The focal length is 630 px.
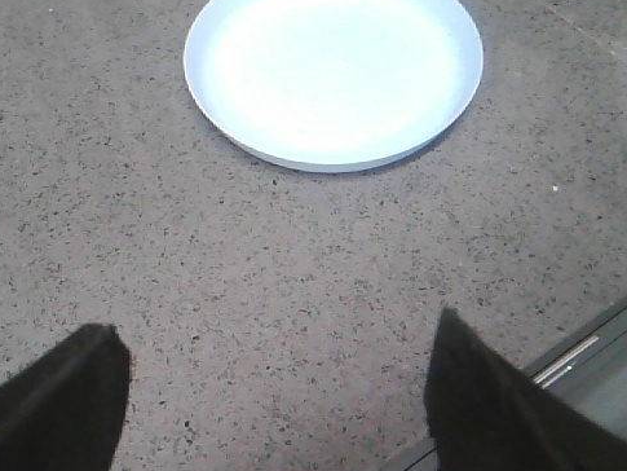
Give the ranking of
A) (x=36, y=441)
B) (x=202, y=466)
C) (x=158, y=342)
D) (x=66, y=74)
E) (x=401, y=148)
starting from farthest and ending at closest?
1. (x=66, y=74)
2. (x=401, y=148)
3. (x=158, y=342)
4. (x=202, y=466)
5. (x=36, y=441)

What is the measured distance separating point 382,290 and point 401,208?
0.169 feet

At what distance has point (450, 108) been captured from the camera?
0.374 metres

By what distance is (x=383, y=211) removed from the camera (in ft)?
1.147

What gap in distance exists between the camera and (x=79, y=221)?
34.7 cm

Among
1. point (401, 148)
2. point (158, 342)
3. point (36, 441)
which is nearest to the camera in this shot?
point (36, 441)

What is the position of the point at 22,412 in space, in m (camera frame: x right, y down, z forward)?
(-0.037, 0.023, 0.080)

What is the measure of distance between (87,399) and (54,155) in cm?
30.8

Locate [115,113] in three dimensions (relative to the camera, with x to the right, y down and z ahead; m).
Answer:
(-0.123, -0.076, 0.389)

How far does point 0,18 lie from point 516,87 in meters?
0.354

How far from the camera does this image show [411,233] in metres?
0.342

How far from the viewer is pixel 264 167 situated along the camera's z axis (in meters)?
0.366

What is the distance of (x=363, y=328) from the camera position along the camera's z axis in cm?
31.4

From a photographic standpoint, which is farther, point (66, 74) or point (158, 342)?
point (66, 74)

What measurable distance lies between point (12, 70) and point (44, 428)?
389mm

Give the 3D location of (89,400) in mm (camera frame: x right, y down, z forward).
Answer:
(-35, 26, 98)

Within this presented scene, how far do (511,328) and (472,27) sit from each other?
0.637 ft

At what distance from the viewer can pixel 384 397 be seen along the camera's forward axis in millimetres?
296

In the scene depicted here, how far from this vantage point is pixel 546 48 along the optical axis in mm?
418

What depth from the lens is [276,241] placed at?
340 millimetres

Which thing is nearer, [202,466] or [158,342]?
[202,466]

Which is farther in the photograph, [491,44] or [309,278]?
[491,44]

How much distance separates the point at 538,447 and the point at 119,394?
0.225 ft
